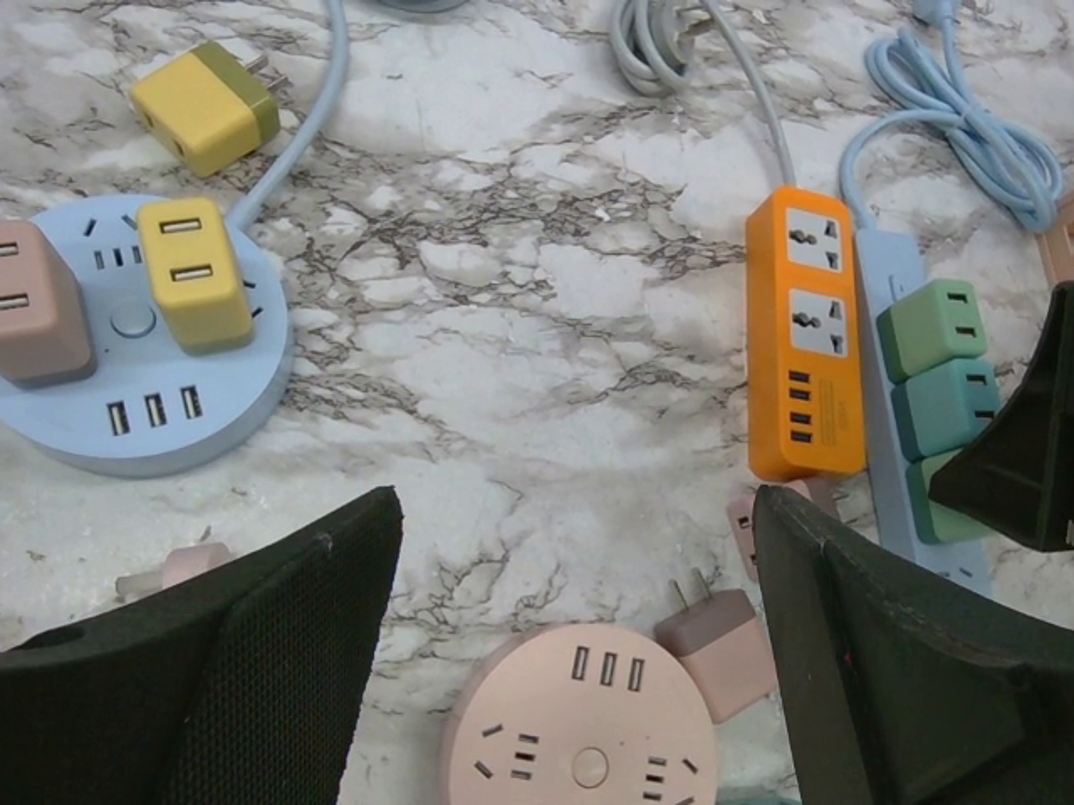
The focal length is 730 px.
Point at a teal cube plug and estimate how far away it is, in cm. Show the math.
Location: (948, 398)
Edges: (896, 422), (997, 391)
Apparent size = sqrt((997 - 896)^2 + (422 - 391)^2) = 106 px
Physical size ≈ 5.0 cm
Depth = focal length * physical size / apparent size = 730 * 5.0 / 106 = 34.4 cm
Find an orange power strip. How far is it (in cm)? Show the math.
Location: (806, 368)
Edges: (747, 336), (857, 331)
Apparent size = sqrt((857 - 747)^2 + (336 - 331)^2) = 110 px
Physical size ≈ 5.8 cm
Depth = focal length * physical size / apparent size = 730 * 5.8 / 110 = 38.5 cm
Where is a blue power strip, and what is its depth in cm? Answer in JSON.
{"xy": [890, 260], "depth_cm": 40.9}
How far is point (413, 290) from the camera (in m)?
0.342
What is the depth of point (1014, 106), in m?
0.537
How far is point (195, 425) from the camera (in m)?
0.268
